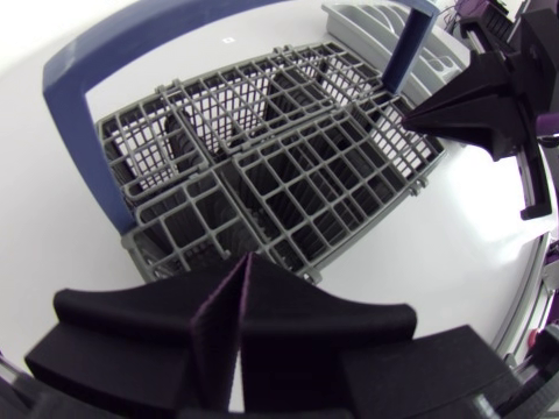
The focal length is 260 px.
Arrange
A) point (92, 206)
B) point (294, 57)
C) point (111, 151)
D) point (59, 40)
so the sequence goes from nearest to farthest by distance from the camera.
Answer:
point (111, 151) < point (294, 57) < point (92, 206) < point (59, 40)

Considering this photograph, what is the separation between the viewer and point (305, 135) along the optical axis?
0.561 ft

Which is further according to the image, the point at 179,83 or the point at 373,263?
the point at 373,263

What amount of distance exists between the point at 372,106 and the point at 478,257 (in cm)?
27.1

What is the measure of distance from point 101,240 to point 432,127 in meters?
0.301

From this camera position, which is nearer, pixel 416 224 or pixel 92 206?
pixel 92 206

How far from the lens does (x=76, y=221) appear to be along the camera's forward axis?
218mm

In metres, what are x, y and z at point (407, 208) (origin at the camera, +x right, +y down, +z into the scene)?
(0.154, 0.001, 0.292)

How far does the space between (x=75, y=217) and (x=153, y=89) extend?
0.199 meters

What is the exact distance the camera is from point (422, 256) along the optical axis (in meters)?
0.271

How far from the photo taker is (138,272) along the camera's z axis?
0.215m

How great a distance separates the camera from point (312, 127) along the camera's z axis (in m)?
0.166

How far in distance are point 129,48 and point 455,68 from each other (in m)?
0.604

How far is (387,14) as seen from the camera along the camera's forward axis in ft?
1.503

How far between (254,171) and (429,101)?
131 millimetres

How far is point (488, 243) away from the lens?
29.8 cm

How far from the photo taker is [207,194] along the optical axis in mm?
131

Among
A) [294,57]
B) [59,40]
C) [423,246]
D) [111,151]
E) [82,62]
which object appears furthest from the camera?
[59,40]

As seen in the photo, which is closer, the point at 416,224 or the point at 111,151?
the point at 111,151

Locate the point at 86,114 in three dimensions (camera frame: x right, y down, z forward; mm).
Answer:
(-55, -26, 57)

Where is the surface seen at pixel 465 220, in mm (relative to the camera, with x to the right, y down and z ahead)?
(261, 21, 305)

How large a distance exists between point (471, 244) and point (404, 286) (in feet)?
0.449

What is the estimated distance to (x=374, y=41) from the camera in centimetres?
35.1
